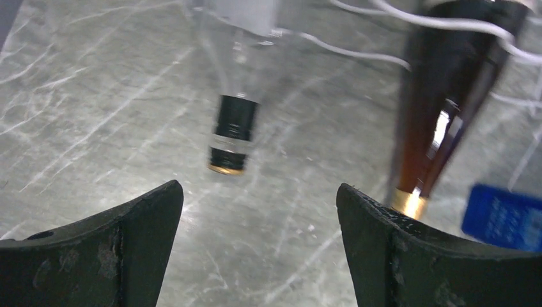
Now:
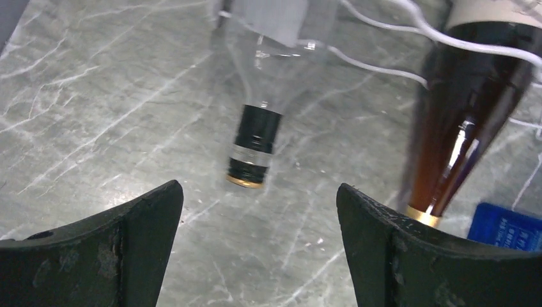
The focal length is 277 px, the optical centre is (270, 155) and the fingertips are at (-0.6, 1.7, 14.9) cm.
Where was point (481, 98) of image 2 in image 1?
[460, 76]
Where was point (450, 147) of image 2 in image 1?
[432, 128]
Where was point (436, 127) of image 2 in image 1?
[419, 109]
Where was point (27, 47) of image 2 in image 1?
[19, 53]
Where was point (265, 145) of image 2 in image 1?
[243, 133]
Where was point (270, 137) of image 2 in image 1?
[247, 125]
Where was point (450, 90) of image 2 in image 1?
[431, 71]
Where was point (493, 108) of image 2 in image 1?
[472, 85]
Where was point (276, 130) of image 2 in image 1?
[253, 118]
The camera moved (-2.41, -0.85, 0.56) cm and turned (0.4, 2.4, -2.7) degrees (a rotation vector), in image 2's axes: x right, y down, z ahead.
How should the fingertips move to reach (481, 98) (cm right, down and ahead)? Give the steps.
In image 1: (460, 76)
Lens distortion: small
With the camera's turn undone = (460, 76) rotated by (-0.4, -2.4, 2.7) degrees = (446, 89)
Disparity in x = 446 - 481 = -35 px
Pixels from centre = 446 - 270 = 176 px
Depth = (focal length * move right - pixels from centre * move ahead) / disparity = (277 * (-2.41) - 176 * 0.56) / (-35) = (-667.57 - 98.56) / (-35) = -766.13 / (-35) = 21.9 cm
Right of the camera: about 17.0 cm
Down from the camera: about -4.6 cm
From the fingertips = (right, down, depth) - fingertips = (17.0, -4.6, 21.9) - (-0.6, 1.7, 14.9) = (17.6, -6.3, 7.0) cm
Would closing now pinch that exact spot? no
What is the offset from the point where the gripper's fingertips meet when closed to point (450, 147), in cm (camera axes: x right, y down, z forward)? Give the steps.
In image 1: (432, 128)
Lens distortion: small
With the camera's turn undone = (432, 128) rotated by (-0.4, -2.4, 2.7) degrees = (418, 138)
Disparity in x = 418 - 450 = -32 px
Pixels from centre = 418 - 270 = 148 px
Depth = (focal length * move right - pixels from centre * move ahead) / disparity = (277 * (-2.41) - 148 * 0.56) / (-32) = (-667.57 - 82.88) / (-32) = -750.45 / (-32) = 23.5 cm
Right of the camera: about 15.5 cm
Down from the camera: about -0.7 cm
From the fingertips = (right, down, depth) - fingertips = (15.5, -0.7, 23.5) - (-0.6, 1.7, 14.9) = (16.1, -2.4, 8.6) cm
Would closing now pinch that exact spot? no
